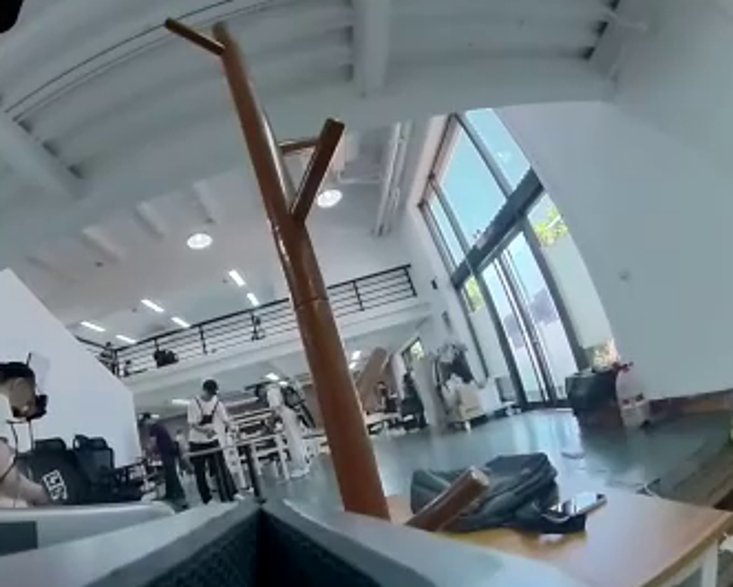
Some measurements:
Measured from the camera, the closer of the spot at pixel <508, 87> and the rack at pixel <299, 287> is the rack at pixel <299, 287>.
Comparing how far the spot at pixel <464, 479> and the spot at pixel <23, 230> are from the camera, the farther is the spot at pixel <23, 230>.
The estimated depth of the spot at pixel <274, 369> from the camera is 5.52 m.
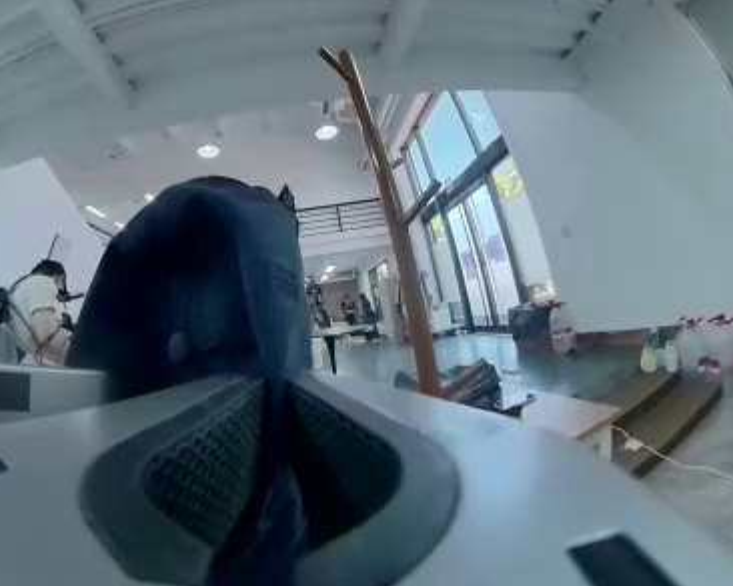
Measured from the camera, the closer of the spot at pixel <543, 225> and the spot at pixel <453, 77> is the spot at pixel <453, 77>.
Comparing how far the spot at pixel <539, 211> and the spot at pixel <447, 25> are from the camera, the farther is the spot at pixel <539, 211>.
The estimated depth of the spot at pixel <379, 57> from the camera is 1.84 m.
